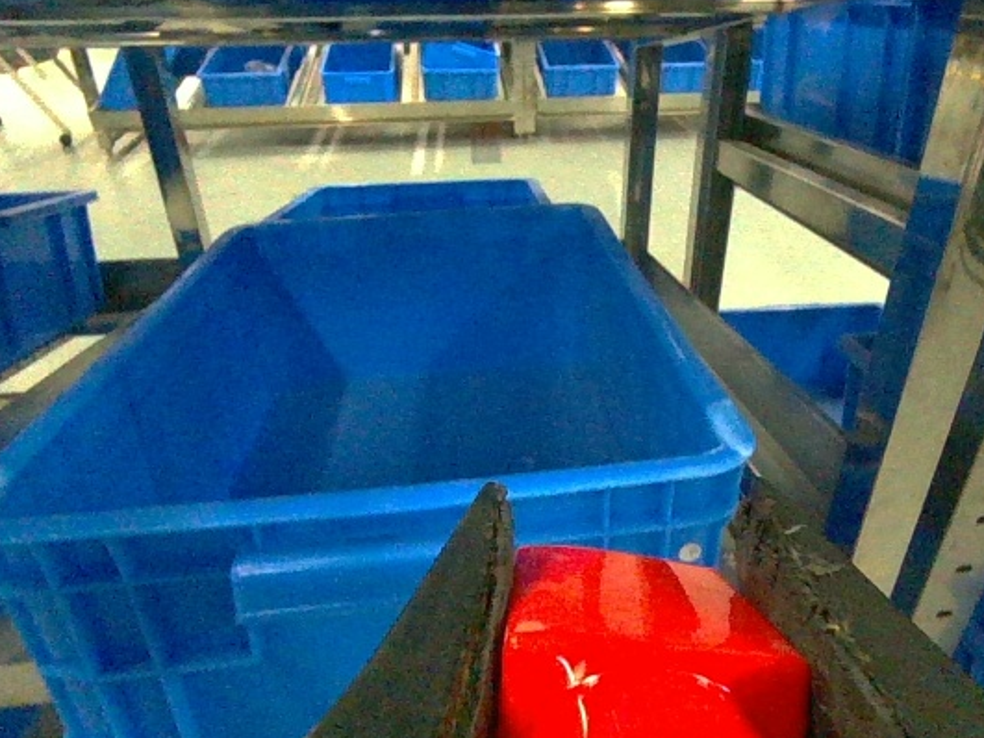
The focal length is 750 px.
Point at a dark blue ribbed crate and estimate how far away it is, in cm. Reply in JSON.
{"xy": [378, 429], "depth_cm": 66.4}
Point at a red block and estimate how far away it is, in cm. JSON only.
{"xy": [645, 662], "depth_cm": 7.1}
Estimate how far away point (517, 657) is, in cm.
7.6
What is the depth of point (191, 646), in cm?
30.4
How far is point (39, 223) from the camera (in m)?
0.96
